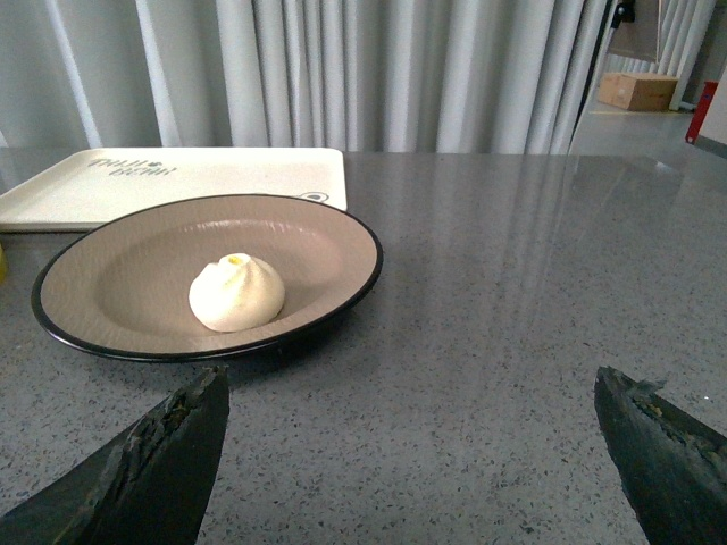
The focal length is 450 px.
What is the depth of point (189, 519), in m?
0.084
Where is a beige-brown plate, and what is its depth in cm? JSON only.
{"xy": [126, 278], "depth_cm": 31.3}
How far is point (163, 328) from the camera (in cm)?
28.2
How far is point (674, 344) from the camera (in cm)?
31.1
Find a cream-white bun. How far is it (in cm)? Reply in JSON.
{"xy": [236, 293], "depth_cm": 25.8}
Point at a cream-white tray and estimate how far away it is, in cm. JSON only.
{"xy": [172, 175], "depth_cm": 59.0}
